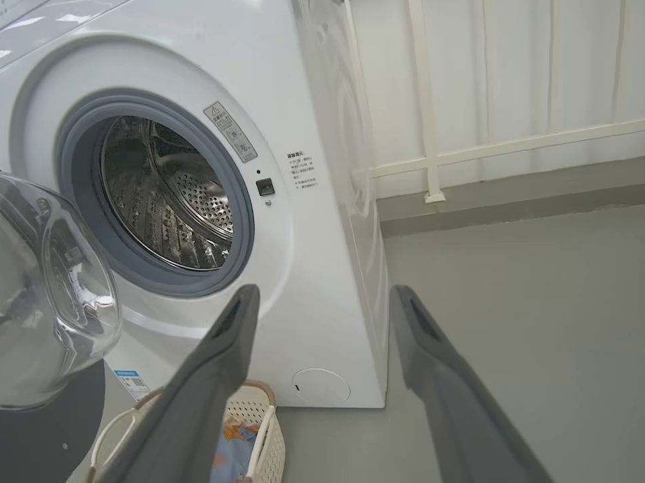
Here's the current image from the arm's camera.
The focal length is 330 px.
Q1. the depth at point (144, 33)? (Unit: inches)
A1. 14.2

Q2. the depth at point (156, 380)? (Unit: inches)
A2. 26.6

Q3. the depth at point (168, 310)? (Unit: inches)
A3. 23.2

